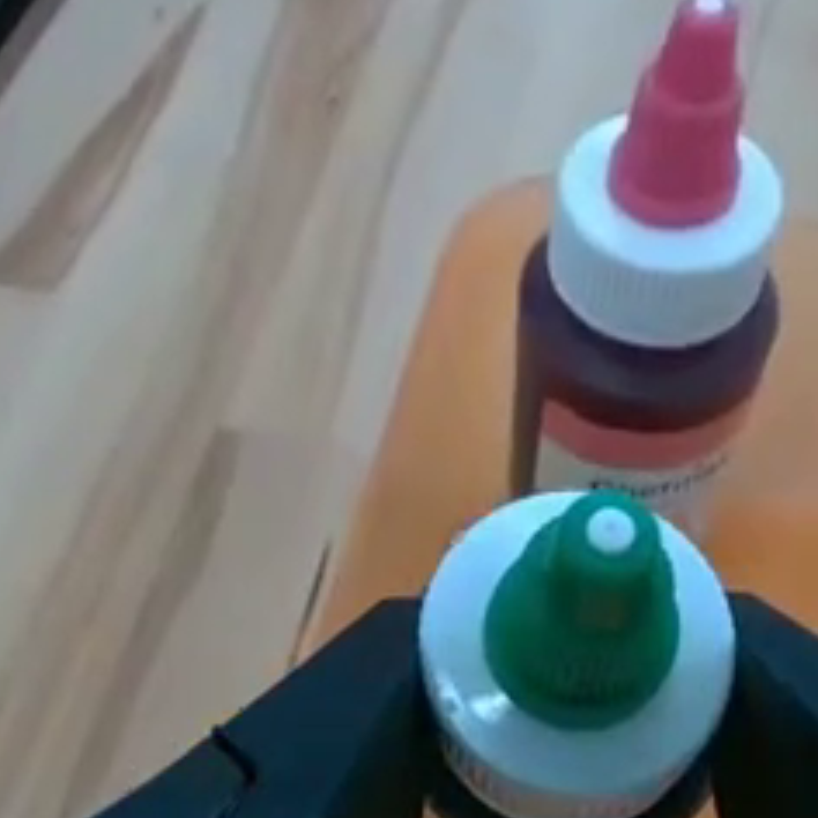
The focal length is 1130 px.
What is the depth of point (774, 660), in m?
0.089
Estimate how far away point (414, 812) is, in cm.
9.2
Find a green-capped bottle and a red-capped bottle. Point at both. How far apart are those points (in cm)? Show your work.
Green-capped bottle: pixel (573, 674), depth ≈ 8.6 cm
Red-capped bottle: pixel (649, 292), depth ≈ 13.2 cm
Difference across the image ≈ 3.8 cm
Depth difference = 13.2 - 8.6 = 4.6 cm
Total distance = √(difference across the image² + depth difference²) = √(3.8² + 4.6²) = 6.0 cm
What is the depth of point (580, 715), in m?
0.088
